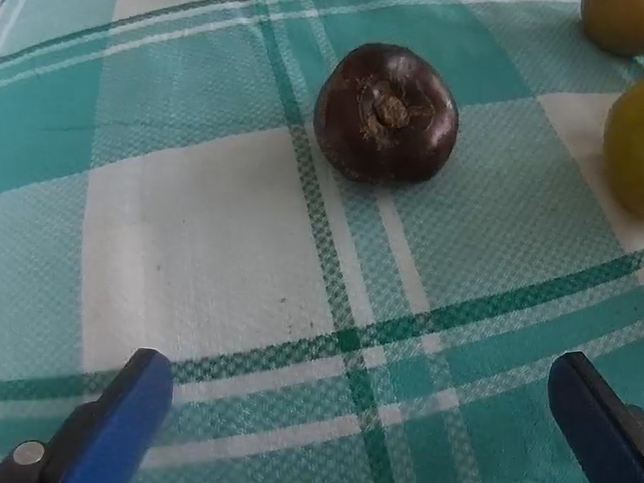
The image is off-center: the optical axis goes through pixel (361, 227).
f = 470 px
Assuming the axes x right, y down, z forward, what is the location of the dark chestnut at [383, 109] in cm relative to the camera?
0.8, -3.4, 13.7
